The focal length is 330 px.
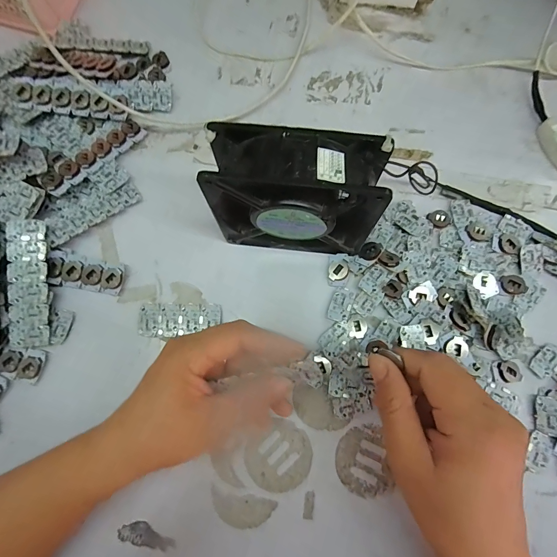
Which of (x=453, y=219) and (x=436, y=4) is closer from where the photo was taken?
(x=453, y=219)

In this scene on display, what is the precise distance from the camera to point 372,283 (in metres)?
0.292

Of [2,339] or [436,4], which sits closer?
[2,339]

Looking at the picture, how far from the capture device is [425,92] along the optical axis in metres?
0.350

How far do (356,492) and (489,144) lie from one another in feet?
1.133

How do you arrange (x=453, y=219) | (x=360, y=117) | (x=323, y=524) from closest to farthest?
1. (x=323, y=524)
2. (x=453, y=219)
3. (x=360, y=117)

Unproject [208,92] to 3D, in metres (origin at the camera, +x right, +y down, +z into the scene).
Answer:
(-0.074, -0.197, 0.354)

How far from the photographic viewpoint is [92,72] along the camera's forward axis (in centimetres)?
33.1

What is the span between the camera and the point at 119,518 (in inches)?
10.42

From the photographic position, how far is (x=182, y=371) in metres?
0.209

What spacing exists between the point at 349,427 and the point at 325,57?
371 millimetres

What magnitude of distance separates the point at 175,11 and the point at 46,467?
46.2cm

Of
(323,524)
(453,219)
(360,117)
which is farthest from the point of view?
(360,117)

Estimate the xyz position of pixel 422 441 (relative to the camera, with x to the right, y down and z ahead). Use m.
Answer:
(0.082, 0.093, 0.190)

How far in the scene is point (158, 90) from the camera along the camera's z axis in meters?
0.346

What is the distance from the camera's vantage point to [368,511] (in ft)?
0.859

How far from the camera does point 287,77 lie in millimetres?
358

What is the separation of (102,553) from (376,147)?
35.2 cm

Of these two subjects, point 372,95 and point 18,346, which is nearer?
point 18,346

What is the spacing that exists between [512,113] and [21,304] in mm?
496

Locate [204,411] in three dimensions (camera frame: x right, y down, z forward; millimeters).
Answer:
(-48, 86, 215)

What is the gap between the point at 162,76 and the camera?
0.353 m

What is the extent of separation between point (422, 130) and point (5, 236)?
40.2 centimetres
